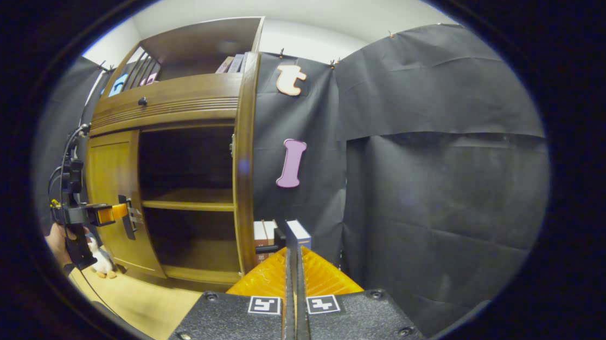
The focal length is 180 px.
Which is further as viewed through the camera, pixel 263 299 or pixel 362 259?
pixel 362 259

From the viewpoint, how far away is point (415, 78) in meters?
0.56

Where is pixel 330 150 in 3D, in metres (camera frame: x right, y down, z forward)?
(0.187, -0.148, 1.158)

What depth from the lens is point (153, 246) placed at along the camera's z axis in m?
0.32

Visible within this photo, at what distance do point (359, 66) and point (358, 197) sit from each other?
951 millimetres

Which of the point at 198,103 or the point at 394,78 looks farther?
the point at 394,78

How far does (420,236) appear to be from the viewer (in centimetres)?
54.7

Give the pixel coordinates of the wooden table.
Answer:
[136, 307]

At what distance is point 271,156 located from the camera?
101.2 cm

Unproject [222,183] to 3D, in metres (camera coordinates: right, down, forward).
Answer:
(-0.335, 0.060, 0.666)

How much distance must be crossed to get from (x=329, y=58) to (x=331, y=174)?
44.54 inches

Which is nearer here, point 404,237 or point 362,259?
point 404,237

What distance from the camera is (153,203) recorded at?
0.32m

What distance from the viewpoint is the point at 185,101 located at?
316 mm

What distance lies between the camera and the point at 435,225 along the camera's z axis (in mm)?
496

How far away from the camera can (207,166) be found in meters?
0.64

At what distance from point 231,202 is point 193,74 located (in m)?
0.80

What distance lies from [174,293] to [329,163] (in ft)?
3.83
